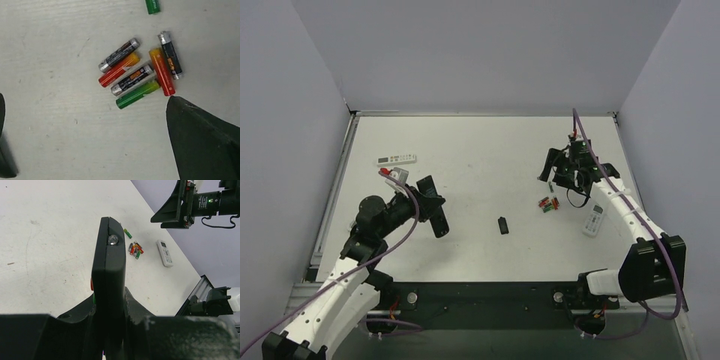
By what amount is the spot at pixel [65, 132] deeper than the spot at pixel [186, 134]?

182mm

What depth does the camera see the spot at pixel [38, 47] at?

282mm

Looking at this photo, what's the depth of the spot at pixel [129, 166]?

303mm

Is the spot at pixel [51, 142] less than 700mm away from where the picture was taken?

Yep

what depth is the spot at pixel [25, 136] at

316mm

Is the spot at pixel [39, 120] more distant from the camera than 130mm?

Yep

In the actual world, the spot at pixel [38, 47] is how far from the spot at pixel [65, 132]?

90mm

Find the real distance, not the image one, between the spot at pixel [25, 136] and the spot at pixel [129, 166].

115mm

